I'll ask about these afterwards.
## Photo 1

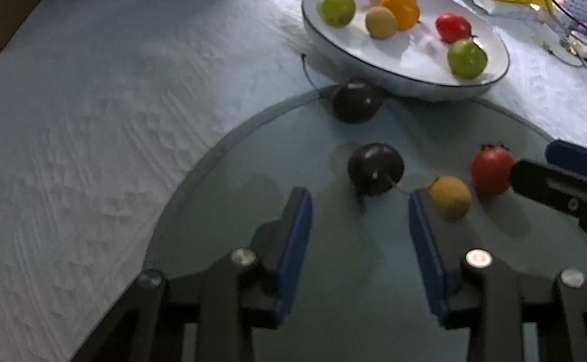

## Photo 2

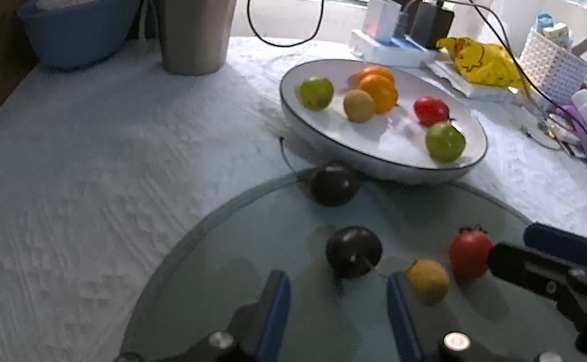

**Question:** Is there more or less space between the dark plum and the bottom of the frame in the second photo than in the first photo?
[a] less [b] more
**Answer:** [a] less

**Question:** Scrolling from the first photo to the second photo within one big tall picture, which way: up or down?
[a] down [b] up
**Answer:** [b] up

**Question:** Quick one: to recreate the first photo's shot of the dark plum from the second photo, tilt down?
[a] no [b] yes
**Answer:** [b] yes

